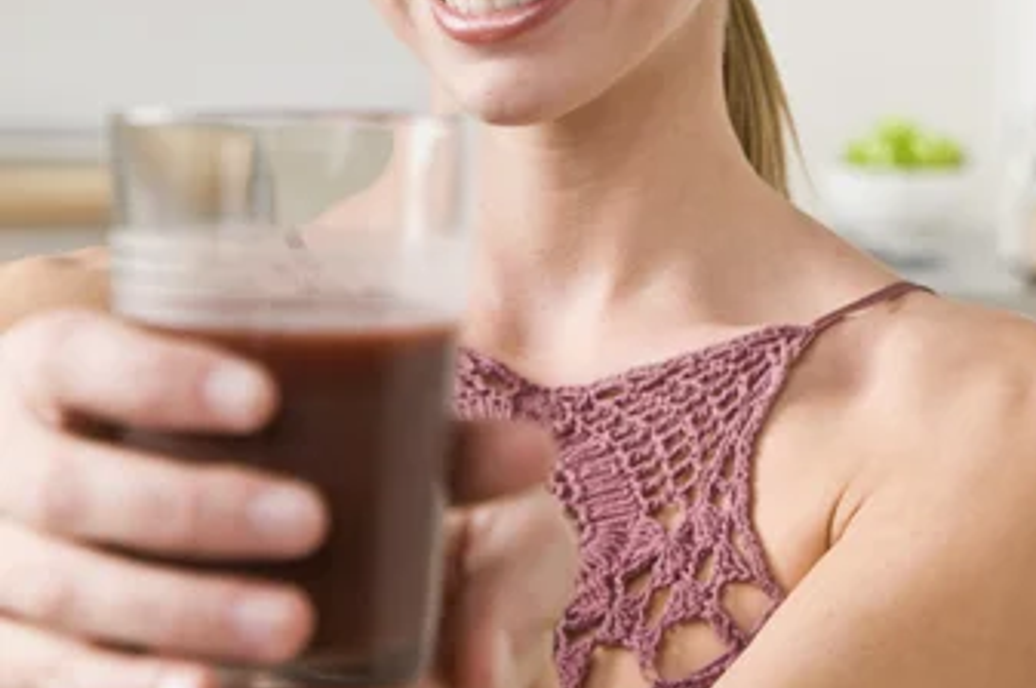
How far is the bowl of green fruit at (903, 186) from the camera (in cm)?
479.7
